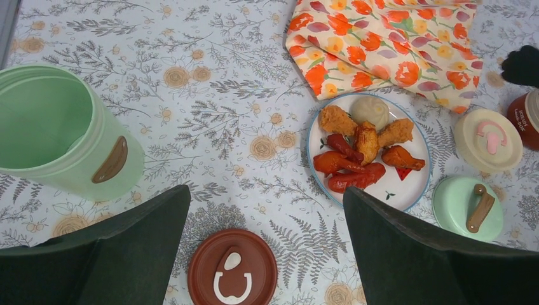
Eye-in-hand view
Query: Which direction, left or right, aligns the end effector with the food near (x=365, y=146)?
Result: To reach the food near (x=365, y=146), the hand has to go right.
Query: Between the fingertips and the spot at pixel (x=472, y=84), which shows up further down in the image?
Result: The fingertips are further down in the image.
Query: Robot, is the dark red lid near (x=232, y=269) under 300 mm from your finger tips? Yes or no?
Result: Yes.
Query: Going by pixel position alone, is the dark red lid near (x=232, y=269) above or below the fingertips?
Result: The dark red lid near (x=232, y=269) appears below the fingertips in the photo.
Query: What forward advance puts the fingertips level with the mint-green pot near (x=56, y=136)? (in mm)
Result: The remaining forward travel before the fingers are even with the mint-green pot near (x=56, y=136) is 157 mm.
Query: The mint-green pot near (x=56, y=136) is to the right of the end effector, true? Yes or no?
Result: No.
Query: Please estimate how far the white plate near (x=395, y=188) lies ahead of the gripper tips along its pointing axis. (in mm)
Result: The approach-axis offset between the TCP and the white plate near (x=395, y=188) is 153 mm.
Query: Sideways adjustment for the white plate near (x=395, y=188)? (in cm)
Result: The lateral offset of the white plate near (x=395, y=188) from the gripper fingertips is 19.7 cm to the right.
